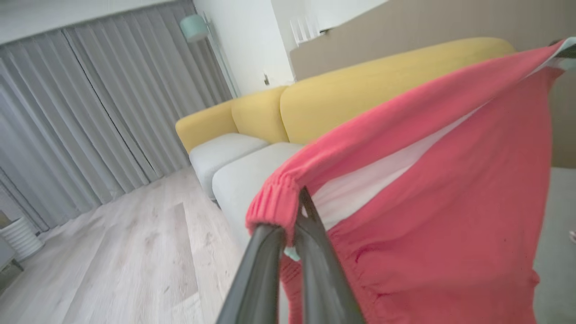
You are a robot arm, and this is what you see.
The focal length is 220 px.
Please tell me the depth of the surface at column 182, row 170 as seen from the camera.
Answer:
Roughly 3.01 m
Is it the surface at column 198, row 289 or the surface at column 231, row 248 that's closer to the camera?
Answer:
The surface at column 198, row 289
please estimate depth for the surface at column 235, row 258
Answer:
Roughly 1.11 m
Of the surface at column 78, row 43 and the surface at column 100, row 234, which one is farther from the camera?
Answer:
The surface at column 78, row 43
